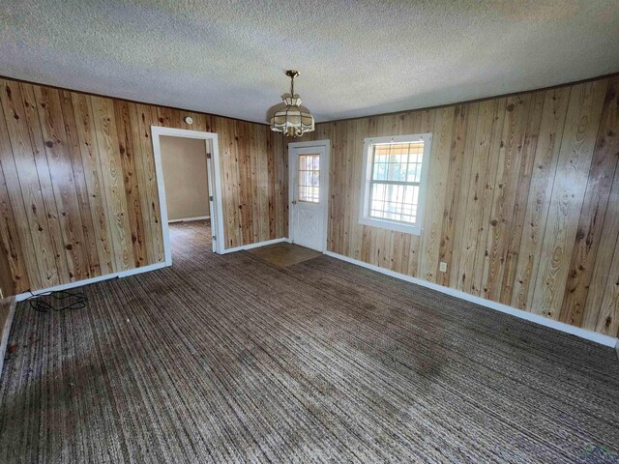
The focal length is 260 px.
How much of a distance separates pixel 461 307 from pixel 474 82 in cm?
236

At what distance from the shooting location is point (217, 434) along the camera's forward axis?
1547 millimetres

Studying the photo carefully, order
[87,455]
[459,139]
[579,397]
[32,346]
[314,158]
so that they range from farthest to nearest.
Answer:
[314,158], [459,139], [32,346], [579,397], [87,455]

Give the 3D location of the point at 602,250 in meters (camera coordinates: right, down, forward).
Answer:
(2.65, 0.17, 2.37)

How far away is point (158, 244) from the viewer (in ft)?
13.0

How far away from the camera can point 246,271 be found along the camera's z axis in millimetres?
3992

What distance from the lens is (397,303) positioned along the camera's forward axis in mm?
3135

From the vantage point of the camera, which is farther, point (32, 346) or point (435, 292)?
point (435, 292)

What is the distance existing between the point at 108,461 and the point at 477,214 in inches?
147

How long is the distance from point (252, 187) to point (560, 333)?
4650 mm

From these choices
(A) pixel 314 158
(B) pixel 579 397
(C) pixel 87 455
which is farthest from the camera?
(A) pixel 314 158

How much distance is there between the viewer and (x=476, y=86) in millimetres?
2490

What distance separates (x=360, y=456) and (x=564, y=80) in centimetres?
333

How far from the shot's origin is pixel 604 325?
2.44m

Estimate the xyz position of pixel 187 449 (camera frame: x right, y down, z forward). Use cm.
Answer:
(-68, 121, 146)

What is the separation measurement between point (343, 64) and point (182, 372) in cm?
273

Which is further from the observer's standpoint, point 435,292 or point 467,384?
point 435,292

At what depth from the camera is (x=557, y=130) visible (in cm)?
247

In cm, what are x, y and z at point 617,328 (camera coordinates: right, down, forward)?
(280, 88, 239)

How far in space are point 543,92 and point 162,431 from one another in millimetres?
4115

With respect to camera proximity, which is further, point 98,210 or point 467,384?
point 98,210

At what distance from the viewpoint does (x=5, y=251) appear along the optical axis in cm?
280

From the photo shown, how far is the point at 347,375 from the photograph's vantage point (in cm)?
201
